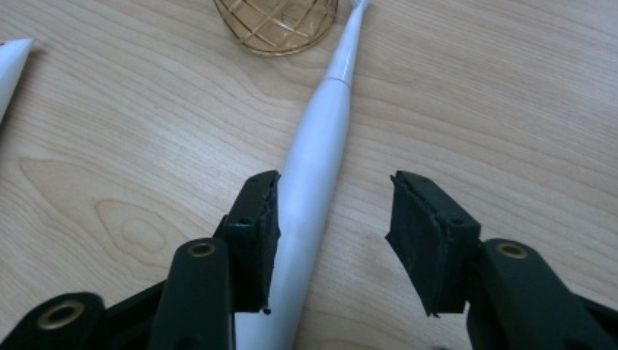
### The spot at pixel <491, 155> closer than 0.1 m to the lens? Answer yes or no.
No.

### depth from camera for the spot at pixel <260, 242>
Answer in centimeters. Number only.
7.3

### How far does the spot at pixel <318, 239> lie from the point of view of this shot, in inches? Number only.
5.2

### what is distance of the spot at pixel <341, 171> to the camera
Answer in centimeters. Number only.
15.5

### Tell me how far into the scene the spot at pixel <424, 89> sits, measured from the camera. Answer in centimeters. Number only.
17.0

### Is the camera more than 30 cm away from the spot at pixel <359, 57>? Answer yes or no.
No.

